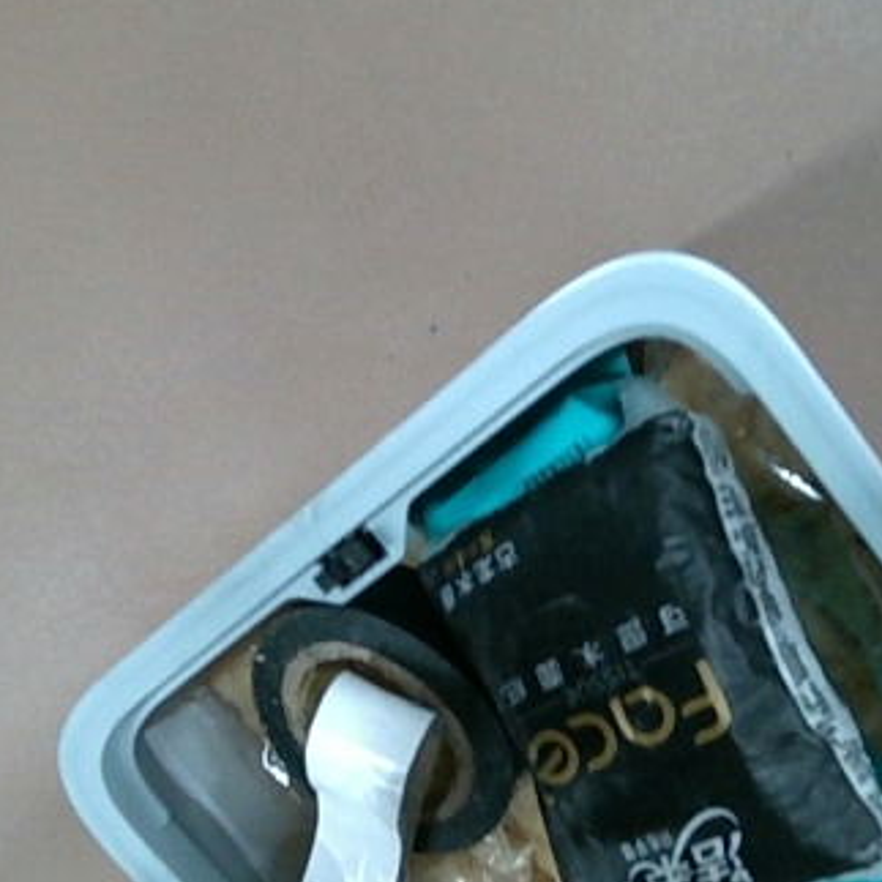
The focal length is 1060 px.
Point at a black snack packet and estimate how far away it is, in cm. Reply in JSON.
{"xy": [618, 604], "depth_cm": 17.3}
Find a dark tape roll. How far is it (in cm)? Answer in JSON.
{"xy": [320, 643], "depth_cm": 18.9}
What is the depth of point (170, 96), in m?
0.270
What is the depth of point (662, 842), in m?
0.180
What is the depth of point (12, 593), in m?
0.324
